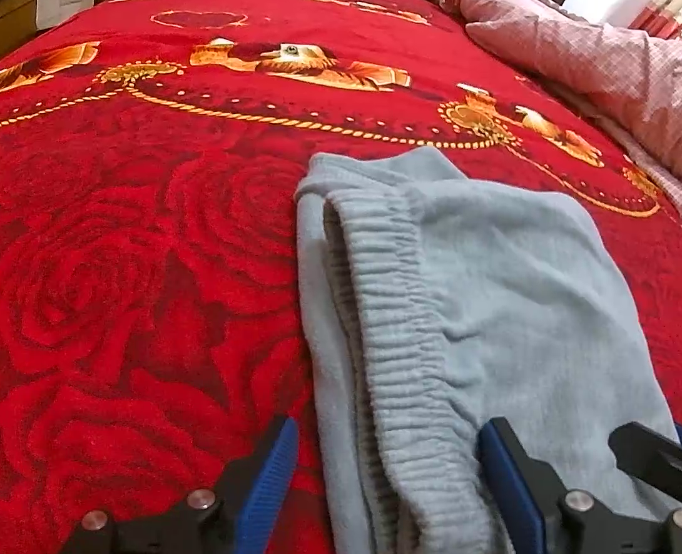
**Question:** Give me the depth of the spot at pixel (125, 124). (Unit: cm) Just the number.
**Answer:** 19.8

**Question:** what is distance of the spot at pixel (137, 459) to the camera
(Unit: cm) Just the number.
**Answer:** 9.3

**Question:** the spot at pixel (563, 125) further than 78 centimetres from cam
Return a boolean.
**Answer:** False

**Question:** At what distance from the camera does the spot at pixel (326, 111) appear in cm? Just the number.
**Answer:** 24.8

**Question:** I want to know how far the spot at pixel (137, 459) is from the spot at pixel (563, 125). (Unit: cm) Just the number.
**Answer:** 54.8

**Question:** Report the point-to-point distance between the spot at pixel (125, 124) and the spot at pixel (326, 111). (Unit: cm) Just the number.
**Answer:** 13.3

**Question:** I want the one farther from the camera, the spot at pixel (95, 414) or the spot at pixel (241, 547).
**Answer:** spot at pixel (95, 414)

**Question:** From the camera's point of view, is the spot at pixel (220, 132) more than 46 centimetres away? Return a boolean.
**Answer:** False

